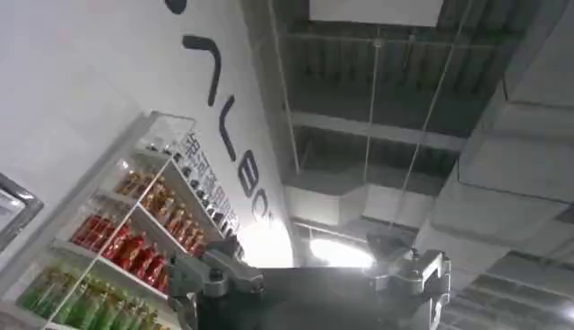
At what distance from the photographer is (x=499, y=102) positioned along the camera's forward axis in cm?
266.6

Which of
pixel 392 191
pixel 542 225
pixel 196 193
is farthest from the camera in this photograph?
pixel 392 191

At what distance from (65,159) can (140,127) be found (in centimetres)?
45.3

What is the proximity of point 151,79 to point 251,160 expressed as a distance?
191.8 centimetres

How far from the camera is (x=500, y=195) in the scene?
335.3cm

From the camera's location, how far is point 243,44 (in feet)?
9.603

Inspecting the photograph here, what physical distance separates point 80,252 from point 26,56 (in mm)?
909

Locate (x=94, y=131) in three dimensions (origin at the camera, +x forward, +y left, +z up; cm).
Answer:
(166.0, 110.5, 22.3)

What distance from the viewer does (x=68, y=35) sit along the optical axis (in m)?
1.428

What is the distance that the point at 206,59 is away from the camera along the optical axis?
2466 millimetres

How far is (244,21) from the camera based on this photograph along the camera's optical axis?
9.342ft

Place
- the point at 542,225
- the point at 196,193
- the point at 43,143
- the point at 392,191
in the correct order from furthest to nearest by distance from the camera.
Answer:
1. the point at 392,191
2. the point at 542,225
3. the point at 196,193
4. the point at 43,143

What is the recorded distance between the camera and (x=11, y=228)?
1.962 ft

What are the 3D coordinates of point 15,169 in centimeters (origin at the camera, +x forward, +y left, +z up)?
(134.0, 125.3, 0.4)

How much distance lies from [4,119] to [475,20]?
12.866 feet

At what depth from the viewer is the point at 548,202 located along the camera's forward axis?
316.8cm

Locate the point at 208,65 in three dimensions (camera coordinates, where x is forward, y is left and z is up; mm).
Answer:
(2508, 695, 895)

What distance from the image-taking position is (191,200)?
2091 mm

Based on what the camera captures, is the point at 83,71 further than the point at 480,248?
No

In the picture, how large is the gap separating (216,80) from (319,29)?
1.573 m

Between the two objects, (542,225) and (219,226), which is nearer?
(219,226)

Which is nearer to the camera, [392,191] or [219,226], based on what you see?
[219,226]

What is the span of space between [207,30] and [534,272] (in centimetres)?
641.0
